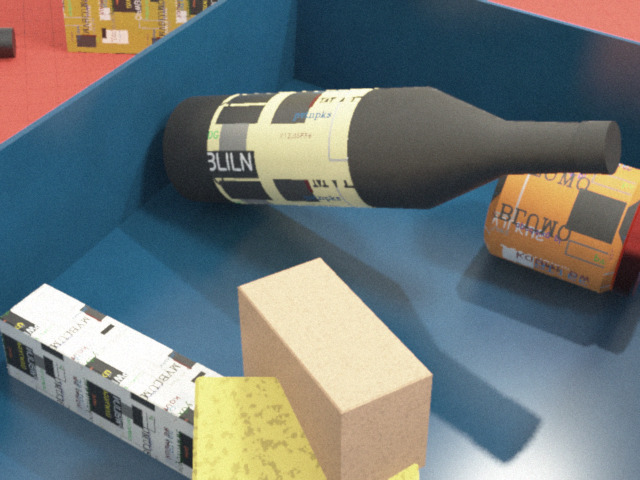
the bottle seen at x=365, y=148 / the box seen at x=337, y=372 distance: 20 centimetres
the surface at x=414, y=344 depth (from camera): 63 centimetres
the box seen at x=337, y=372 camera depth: 44 centimetres
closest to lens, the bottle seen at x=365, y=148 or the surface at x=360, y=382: The surface at x=360, y=382
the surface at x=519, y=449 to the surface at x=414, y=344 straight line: 10 centimetres
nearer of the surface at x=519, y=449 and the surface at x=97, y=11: The surface at x=519, y=449
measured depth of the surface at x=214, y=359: 60 centimetres
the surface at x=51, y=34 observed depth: 92 centimetres
